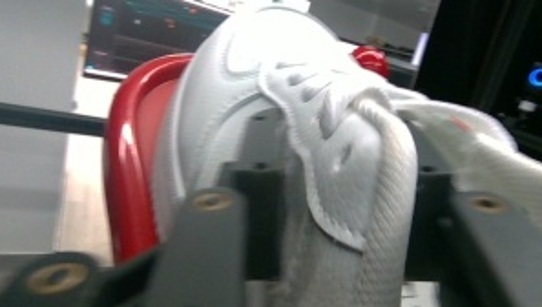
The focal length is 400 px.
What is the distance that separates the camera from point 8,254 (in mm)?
1538

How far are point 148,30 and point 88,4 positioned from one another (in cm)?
20.7

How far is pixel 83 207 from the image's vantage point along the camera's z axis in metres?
2.107

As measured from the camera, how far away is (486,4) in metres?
1.296

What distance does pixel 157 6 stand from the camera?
1.467 m

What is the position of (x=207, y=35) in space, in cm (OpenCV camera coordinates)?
(-25.3, -47.2, 160.3)

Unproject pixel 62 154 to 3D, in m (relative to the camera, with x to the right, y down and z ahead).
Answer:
(-0.755, 0.003, 1.490)

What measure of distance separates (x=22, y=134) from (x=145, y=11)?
59.8cm

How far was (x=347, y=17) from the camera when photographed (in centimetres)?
462.2

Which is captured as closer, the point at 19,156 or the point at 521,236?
the point at 521,236

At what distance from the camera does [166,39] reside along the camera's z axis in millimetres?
1528

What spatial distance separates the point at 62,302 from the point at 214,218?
27 millimetres

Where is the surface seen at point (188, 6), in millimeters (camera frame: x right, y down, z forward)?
(-309, -558, 1521)

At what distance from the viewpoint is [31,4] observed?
1.296 m

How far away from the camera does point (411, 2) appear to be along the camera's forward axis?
13.438ft

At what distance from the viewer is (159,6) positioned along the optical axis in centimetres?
146.9

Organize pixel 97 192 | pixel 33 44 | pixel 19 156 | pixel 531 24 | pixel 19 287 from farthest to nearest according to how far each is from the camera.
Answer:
pixel 97 192
pixel 19 156
pixel 33 44
pixel 531 24
pixel 19 287

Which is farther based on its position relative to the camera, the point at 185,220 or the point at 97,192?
the point at 97,192

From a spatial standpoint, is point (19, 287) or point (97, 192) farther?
point (97, 192)

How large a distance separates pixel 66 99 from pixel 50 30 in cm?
23.6

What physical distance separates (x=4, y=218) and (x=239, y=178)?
67.25 inches

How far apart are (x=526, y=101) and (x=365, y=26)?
354.1cm

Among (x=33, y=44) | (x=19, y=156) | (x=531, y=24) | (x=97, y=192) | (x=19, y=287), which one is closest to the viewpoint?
(x=19, y=287)
